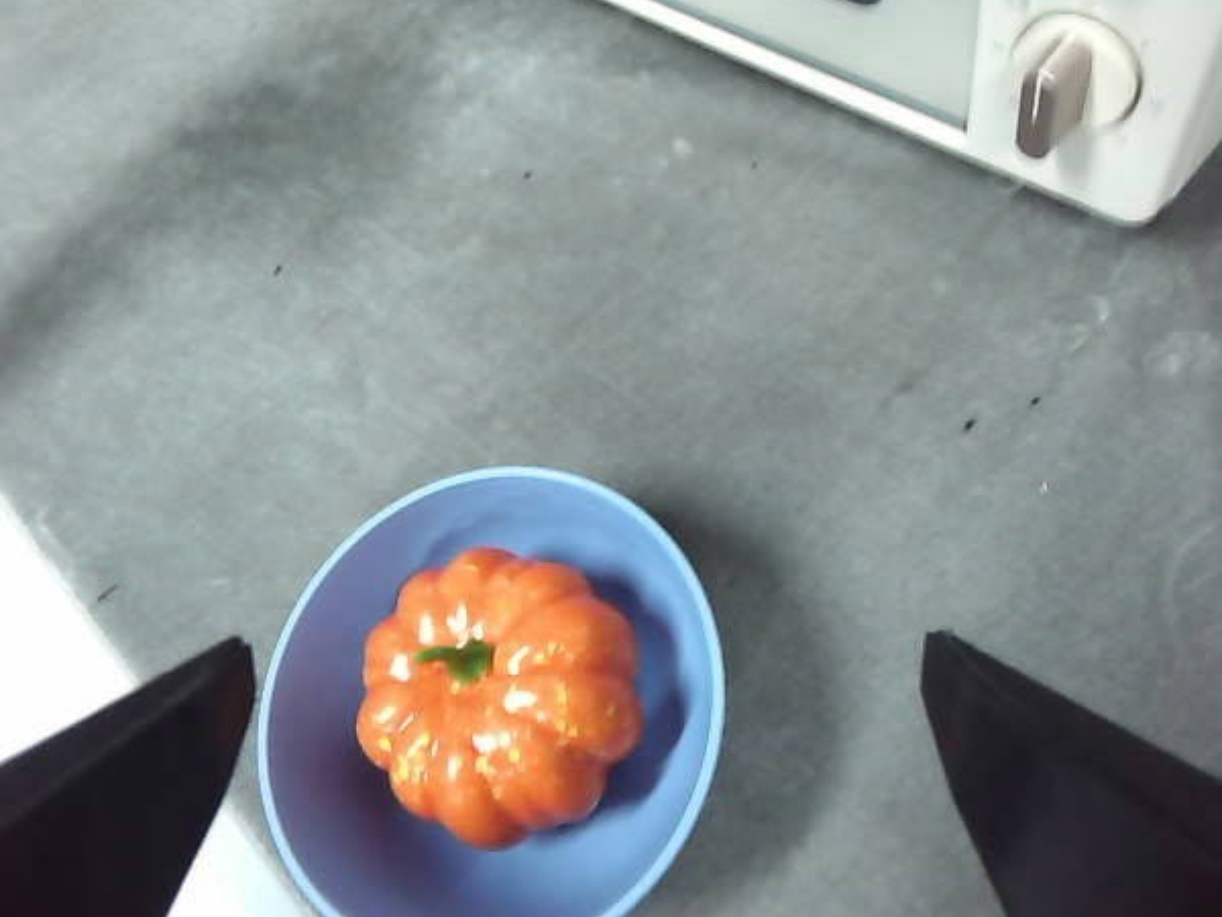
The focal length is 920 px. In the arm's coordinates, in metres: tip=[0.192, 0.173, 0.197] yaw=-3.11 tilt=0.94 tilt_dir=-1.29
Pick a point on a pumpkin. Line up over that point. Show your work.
Pumpkin: at (497, 702)
Where the gripper would land: (775, 841)
Error right in the picture ≈ -0.062 m
Error up in the picture ≈ 0.028 m
Picture right, in the arm's axes = (cos(yaw), sin(yaw)) = (cos(-3.11), sin(-3.11)) = (-1.000, -0.032)
Picture up, in the arm's axes = (-sin(yaw), cos(yaw)) = (0.032, -1.000)
Move = error right * picture right + error up * picture up = -0.062 * (-1.000, -0.032) + 0.028 * (0.032, -1.000) = (0.063, -0.026) m
Target = tip + move = (0.192, 0.173) + (0.063, -0.026) = (0.255, 0.147) m
Length of the move = sqrt(0.063^2 + (-0.026)^2) = 0.068 m
Lined up already (within 0.02 m)? 0.068 >= 0.02, so no
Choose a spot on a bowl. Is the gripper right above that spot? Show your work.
Bowl: at (687, 608)
Where the gripper would land: (775, 841)
Error right in the picture ≈ -0.014 m
Error up in the picture ≈ 0.057 m
Picture right, in the arm's axes = (cos(yaw), sin(yaw)) = (cos(-3.11), sin(-3.11)) = (-1.000, -0.032)
Picture up, in the arm's axes = (-sin(yaw), cos(yaw)) = (0.032, -1.000)
Move = error right * picture right + error up * picture up = -0.014 * (-1.000, -0.032) + 0.057 * (0.032, -1.000) = (0.016, -0.057) m
Target = tip + move = (0.192, 0.173) + (0.016, -0.057) = (0.208, 0.116) m
Length of the move = sqrt(0.016^2 + (-0.057)^2) = 0.059 m
Lined up (within 0.02 m)? 0.059 >= 0.02, so no
